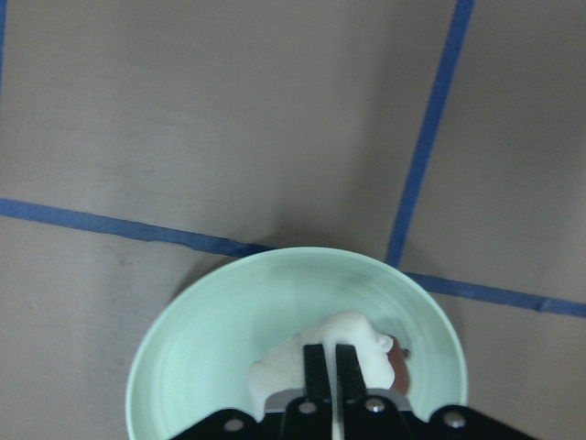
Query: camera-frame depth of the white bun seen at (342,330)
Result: Approximately 16.6 cm.
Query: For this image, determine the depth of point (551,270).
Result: Approximately 26.8 cm.
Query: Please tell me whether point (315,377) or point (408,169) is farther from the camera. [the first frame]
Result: Point (408,169).
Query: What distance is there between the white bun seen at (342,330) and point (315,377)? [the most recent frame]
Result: Approximately 3.6 cm.
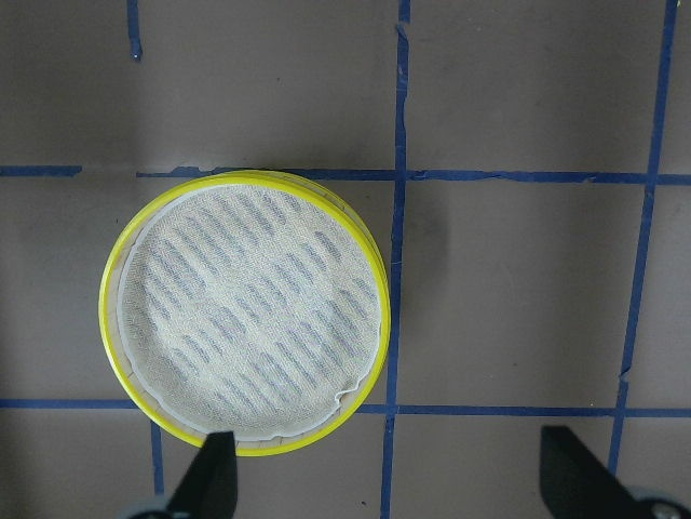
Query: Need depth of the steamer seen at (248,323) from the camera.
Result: Approximately 40.9 cm.
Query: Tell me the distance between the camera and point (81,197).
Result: Approximately 47.8 cm.
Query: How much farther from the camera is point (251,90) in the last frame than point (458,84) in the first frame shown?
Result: 21.6 cm.
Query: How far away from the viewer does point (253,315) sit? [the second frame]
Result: Approximately 40.8 cm.
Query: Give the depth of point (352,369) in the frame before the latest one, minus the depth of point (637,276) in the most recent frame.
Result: -34.9 cm.
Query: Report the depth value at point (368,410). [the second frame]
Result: Approximately 51.7 cm.
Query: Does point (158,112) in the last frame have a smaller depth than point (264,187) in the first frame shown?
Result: No.
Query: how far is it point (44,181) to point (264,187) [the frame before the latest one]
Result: Approximately 12.2 cm.
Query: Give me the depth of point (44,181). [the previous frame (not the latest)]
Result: Approximately 23.7 cm.
